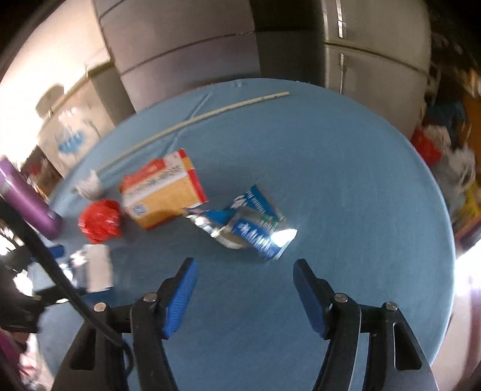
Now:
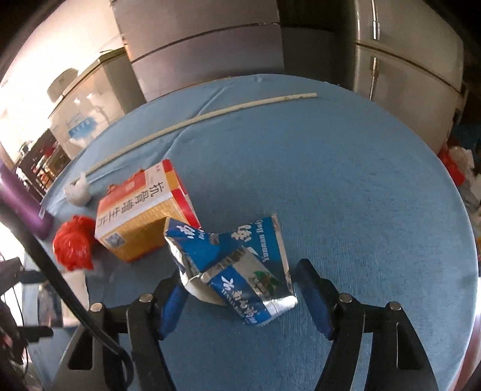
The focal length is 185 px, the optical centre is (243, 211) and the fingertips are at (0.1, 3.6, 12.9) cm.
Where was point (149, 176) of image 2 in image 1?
[167, 161]
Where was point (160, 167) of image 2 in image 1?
[176, 155]
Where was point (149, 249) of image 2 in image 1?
[167, 217]
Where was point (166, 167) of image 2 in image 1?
[181, 154]
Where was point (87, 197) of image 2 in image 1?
[101, 190]
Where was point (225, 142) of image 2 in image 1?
[219, 136]
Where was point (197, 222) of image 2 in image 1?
[204, 195]
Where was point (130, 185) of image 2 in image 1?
[152, 167]
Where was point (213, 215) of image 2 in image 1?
[217, 187]
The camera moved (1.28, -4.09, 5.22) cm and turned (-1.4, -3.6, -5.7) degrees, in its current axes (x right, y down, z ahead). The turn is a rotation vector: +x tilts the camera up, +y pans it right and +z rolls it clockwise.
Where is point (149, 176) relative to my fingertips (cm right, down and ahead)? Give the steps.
Same point in image 1: (167, 161)
Lens distortion: too large to triangulate
Estimated depth ≈ 13.6 cm
Right of the camera ≈ -7.7 cm
Down from the camera ≈ -2.9 cm
Offset = (right, down, depth) - fingertips = (-7.7, -2.9, 13.6) - (0.1, 3.6, 12.9) = (-7.8, -6.5, 0.7) cm
Between the fingers? no
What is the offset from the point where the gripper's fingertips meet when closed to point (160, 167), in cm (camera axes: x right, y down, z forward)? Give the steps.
Same point in image 1: (176, 155)
Lens distortion: small
Corrected for the turn = (176, 155) rotated by (1.4, 3.6, 5.7) degrees = (194, 145)
Disparity in x = 194 - 160 = 34 px
Pixels from centre = 194 - 243 = -49 px
Depth = (focal length * move right - pixels from centre * move ahead) / disparity = (185 * 1.28 - (-49) * 5.22) / 34 = (236.8 - (-255.78)) / 34 = 492.58 / 34 = 14.5 cm
Right of the camera ≈ -7.1 cm
Down from the camera ≈ -3.8 cm
Offset = (right, down, depth) - fingertips = (-7.1, -3.8, 14.5) - (0.1, 3.6, 12.9) = (-7.2, -7.4, 1.6) cm
Between the fingers? no
